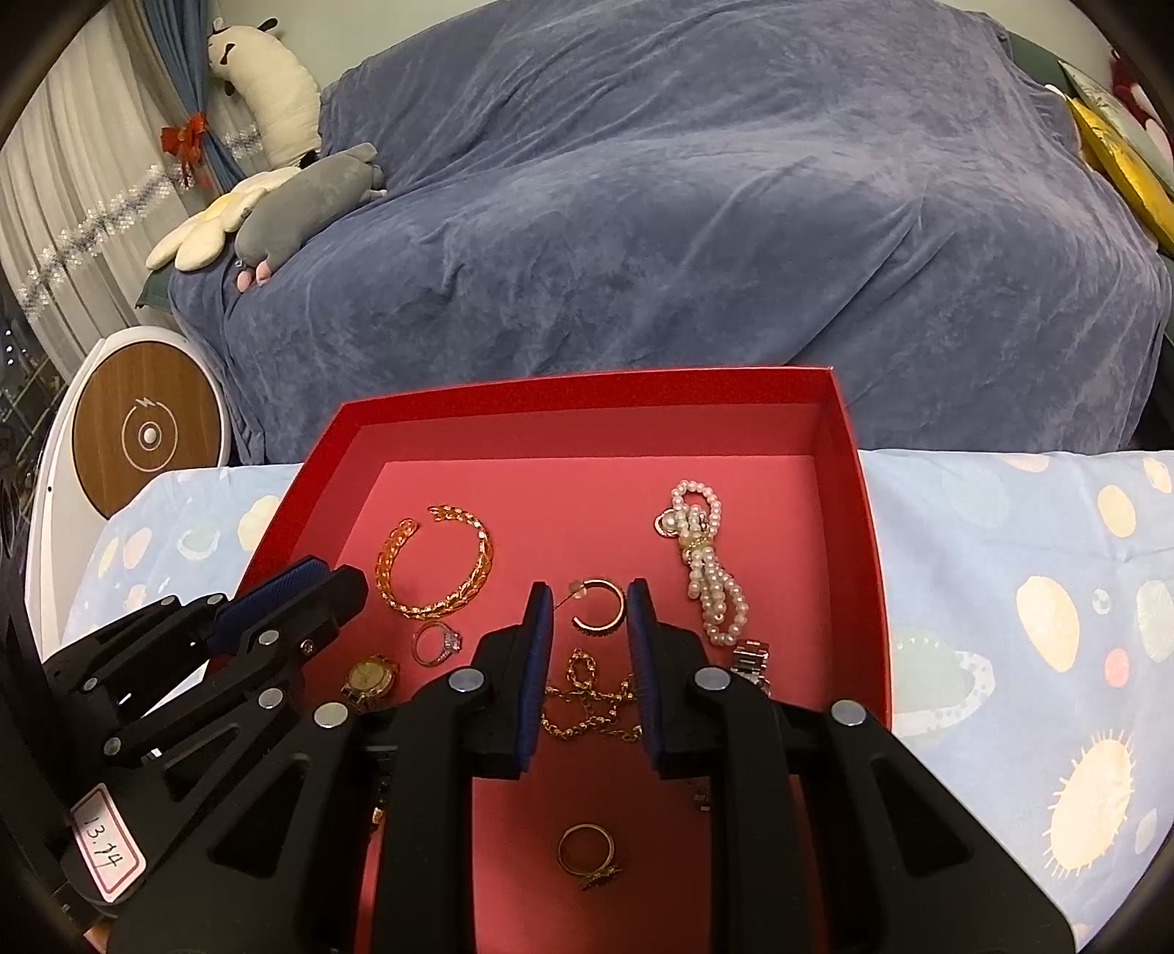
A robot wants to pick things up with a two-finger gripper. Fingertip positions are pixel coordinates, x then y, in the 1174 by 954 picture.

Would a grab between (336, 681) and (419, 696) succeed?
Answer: Yes

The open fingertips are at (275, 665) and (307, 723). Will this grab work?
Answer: No

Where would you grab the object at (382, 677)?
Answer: [[368, 737], [377, 630]]

